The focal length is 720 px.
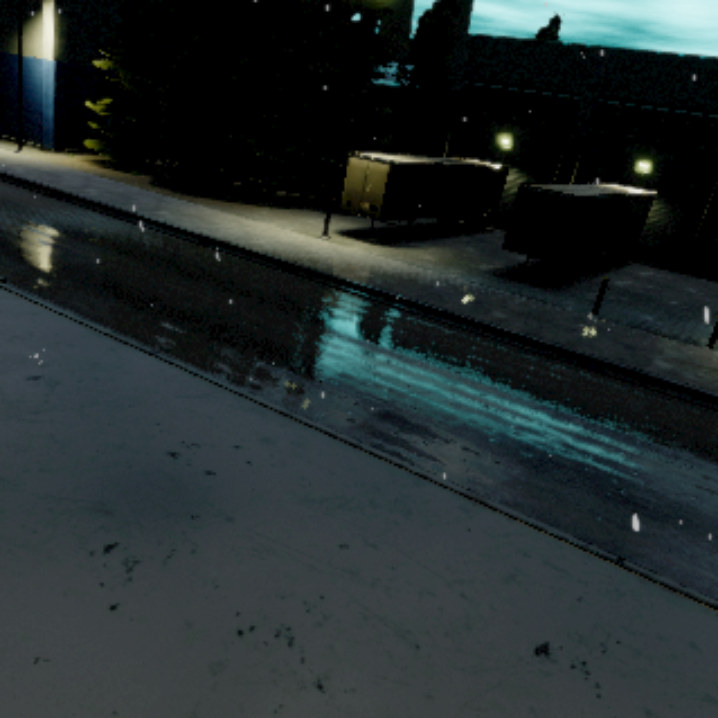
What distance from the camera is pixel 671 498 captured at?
14.0m

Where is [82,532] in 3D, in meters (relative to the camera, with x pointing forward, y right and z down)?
(2.24, -0.91, 0.57)

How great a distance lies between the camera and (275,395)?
49.4ft

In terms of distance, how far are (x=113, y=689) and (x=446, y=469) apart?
11.9 m

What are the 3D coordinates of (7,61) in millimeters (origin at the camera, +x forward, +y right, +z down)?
(46651, -22849, -19054)

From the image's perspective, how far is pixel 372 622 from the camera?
2129mm

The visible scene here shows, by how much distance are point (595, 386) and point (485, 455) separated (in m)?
6.81

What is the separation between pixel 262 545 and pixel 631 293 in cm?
3314

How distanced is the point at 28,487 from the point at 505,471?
12.0 meters

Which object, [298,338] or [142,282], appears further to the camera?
[142,282]

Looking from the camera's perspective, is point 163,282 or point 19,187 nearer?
point 163,282

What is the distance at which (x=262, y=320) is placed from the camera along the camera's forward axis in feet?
65.3

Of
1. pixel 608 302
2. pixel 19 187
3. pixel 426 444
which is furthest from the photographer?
pixel 19 187

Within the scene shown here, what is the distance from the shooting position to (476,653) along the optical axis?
6.87ft

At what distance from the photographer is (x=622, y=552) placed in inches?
459

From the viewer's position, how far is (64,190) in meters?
32.4

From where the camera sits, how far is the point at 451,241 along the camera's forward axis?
38341 mm

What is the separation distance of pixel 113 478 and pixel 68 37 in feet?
163

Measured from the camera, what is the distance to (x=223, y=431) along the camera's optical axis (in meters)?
3.16

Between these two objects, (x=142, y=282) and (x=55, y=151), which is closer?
(x=142, y=282)

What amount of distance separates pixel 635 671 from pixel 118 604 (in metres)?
1.55

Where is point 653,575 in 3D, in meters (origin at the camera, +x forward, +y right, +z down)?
(2.72, 1.07, 0.81)

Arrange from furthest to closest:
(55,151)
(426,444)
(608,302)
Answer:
(55,151), (608,302), (426,444)
